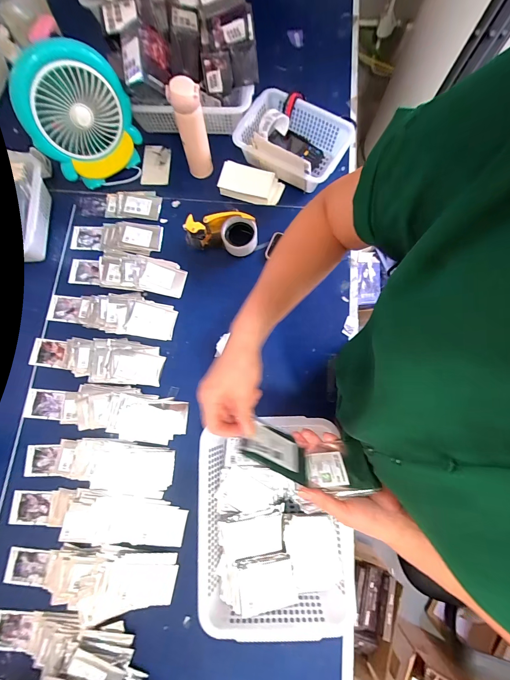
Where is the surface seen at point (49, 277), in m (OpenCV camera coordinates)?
(-0.534, -0.164, 0.757)

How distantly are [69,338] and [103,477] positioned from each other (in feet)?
1.11

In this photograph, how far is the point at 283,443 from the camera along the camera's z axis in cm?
39.1

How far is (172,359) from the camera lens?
0.70m

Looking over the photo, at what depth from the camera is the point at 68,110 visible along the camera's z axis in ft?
2.15

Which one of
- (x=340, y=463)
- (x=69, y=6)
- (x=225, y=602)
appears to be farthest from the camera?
(x=69, y=6)

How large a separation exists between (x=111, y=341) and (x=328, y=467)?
55.7cm

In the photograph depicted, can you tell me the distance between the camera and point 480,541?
0.20m

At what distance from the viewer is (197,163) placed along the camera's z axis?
79.2 centimetres

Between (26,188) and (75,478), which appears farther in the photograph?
(26,188)

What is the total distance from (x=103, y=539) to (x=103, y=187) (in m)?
0.87

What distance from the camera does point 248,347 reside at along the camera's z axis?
34.7 cm

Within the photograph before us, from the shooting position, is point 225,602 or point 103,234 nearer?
point 225,602

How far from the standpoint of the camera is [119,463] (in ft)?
2.08

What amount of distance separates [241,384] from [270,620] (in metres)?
0.47

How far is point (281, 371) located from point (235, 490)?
0.27m

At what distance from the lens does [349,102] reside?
89.6 centimetres

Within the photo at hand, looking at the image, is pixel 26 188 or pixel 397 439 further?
pixel 26 188

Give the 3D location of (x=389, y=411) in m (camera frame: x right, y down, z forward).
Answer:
(0.121, 0.064, 0.266)

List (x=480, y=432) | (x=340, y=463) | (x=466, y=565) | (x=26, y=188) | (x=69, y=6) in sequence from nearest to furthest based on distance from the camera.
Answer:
(x=480, y=432) < (x=466, y=565) < (x=340, y=463) < (x=26, y=188) < (x=69, y=6)

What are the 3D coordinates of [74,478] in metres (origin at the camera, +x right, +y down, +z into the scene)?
(-0.391, 0.298, 0.634)

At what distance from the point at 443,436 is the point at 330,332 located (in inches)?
20.14

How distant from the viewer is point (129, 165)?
820mm
